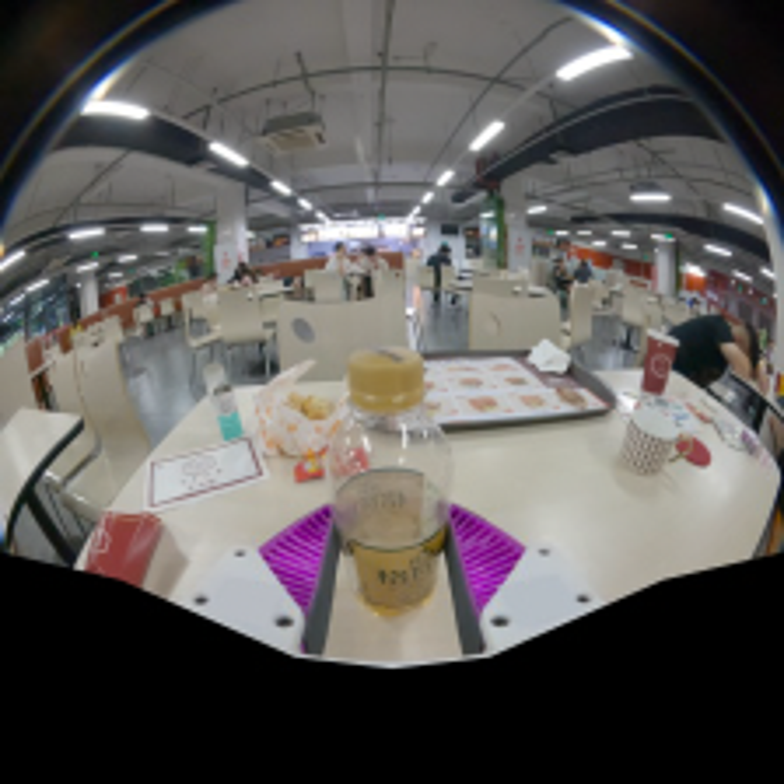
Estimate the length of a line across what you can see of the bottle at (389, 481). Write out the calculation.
Actual size: about 4.3 cm
Edge pixels: (334, 488), (448, 474)
Size in pixels = sqrt((448 - 334)^2 + (488 - 474)^2) = 115 px
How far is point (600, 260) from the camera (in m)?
6.513
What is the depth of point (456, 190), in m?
6.522
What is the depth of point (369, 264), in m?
4.417
